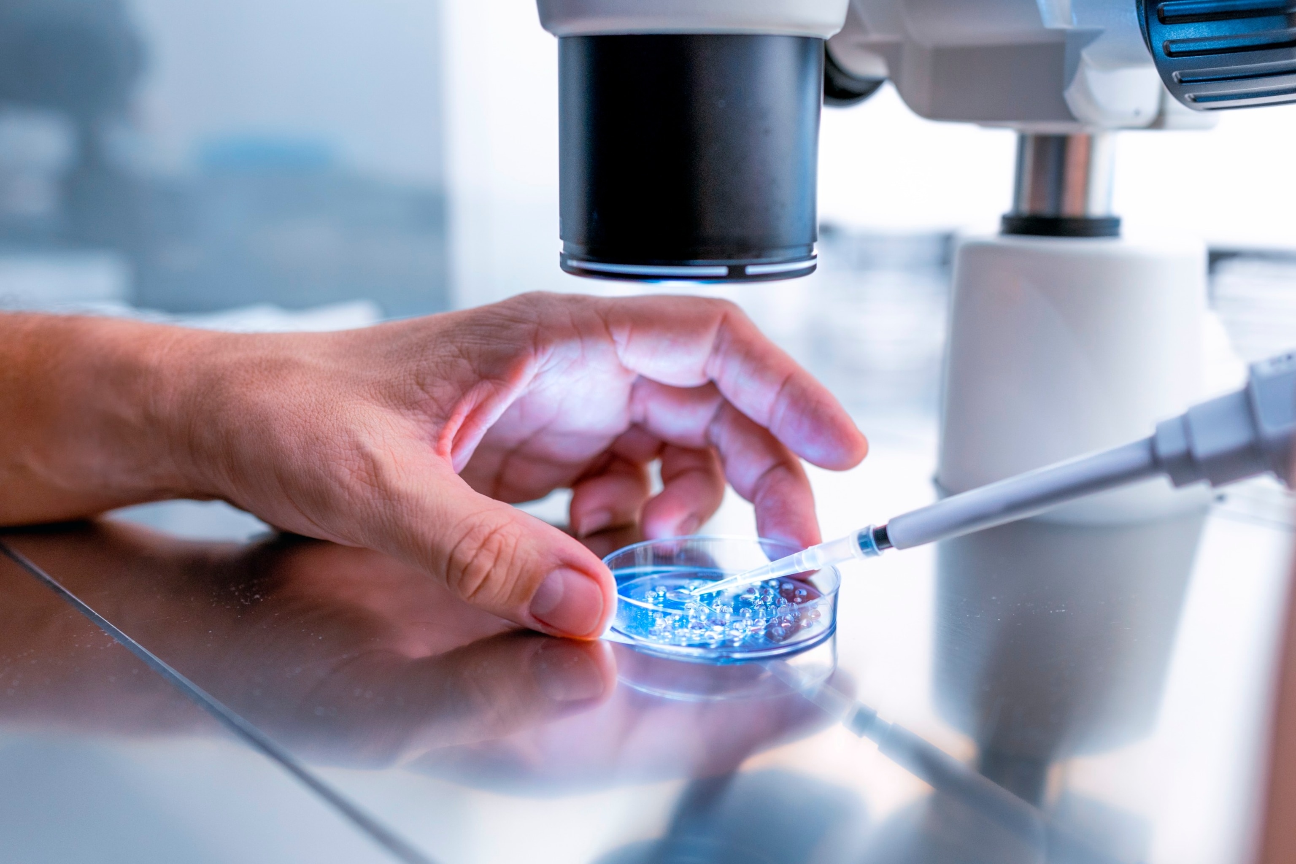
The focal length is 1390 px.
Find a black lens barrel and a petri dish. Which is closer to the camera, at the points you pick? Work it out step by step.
Black lens barrel: at (688, 155), depth ≈ 28.4 cm
Petri dish: at (722, 611), depth ≈ 34.1 cm
Compare the depths: 28.4 < 34.1
Closer to the camera: black lens barrel
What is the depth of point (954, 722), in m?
0.296
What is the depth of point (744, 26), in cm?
28.0
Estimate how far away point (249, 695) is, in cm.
29.9
